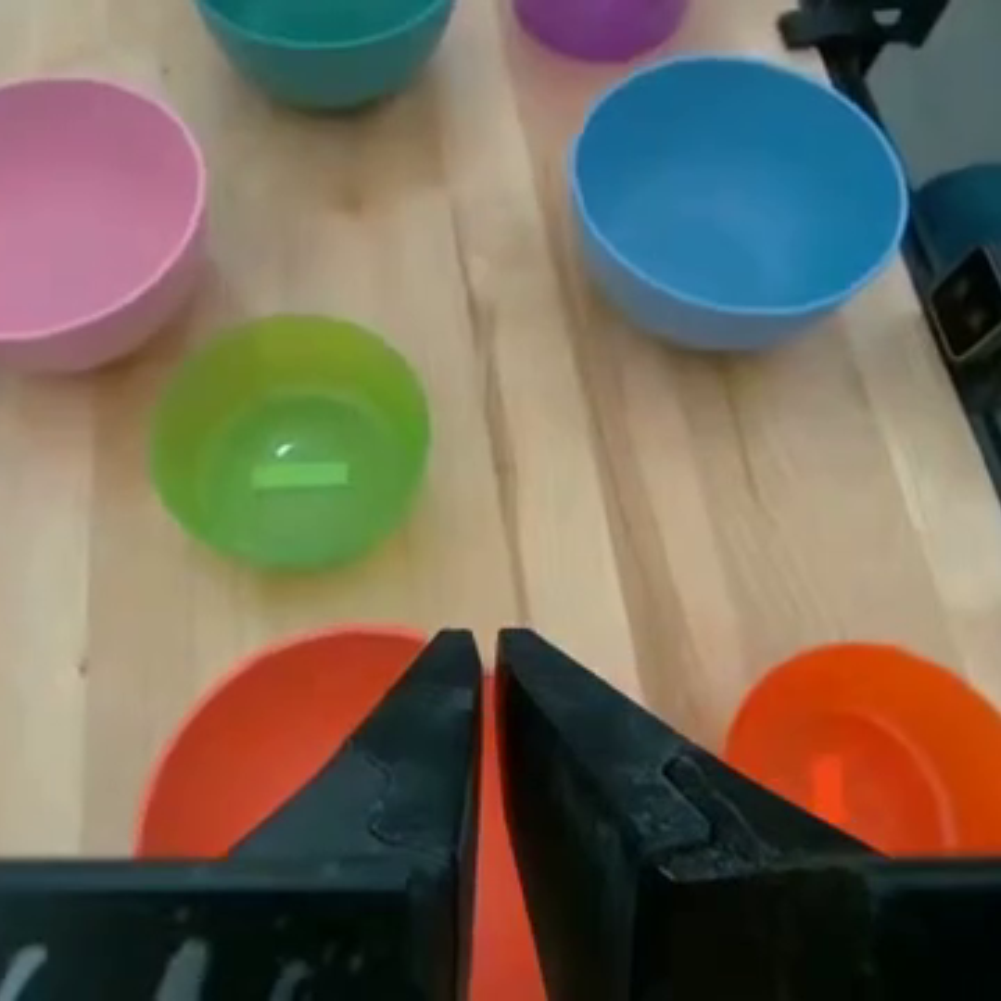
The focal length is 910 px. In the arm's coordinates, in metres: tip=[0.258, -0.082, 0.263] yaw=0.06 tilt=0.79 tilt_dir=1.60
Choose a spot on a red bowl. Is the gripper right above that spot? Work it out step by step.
Red bowl: pixel (215, 766)
Going straight down, the gripper lands at: (422, 852)
Error right in the picture ≈ -0.078 m
Error up in the picture ≈ 0.027 m
Picture right, in the arm's axes = (cos(yaw), sin(yaw)) = (cos(0.06), sin(0.06)) = (0.998, 0.060)
Picture up, in the arm's axes = (-sin(yaw), cos(yaw)) = (-0.060, 0.998)
Move = error right · picture right + error up · picture up = -0.078 · (0.998, 0.060) + 0.027 · (-0.060, 0.998) = (-0.079, 0.022) m
New position = tip + move = (0.258, -0.082) + (-0.079, 0.022) = (0.179, -0.060) m
Length of the move = √((-0.079)² + 0.022²) = 0.082 m
Lined up (within 0.02 m)? 0.082 ≥ 0.02, so no
